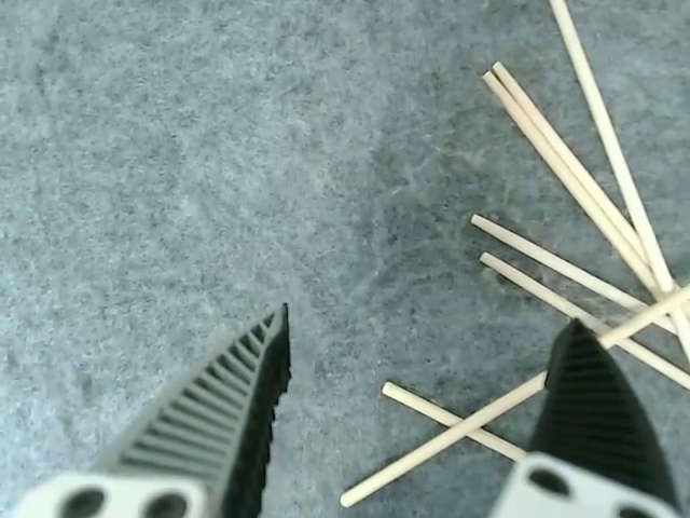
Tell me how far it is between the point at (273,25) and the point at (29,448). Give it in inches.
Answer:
8.5
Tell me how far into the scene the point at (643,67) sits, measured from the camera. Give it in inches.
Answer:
8.3
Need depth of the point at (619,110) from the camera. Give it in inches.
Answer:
8.2
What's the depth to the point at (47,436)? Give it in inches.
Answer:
8.4
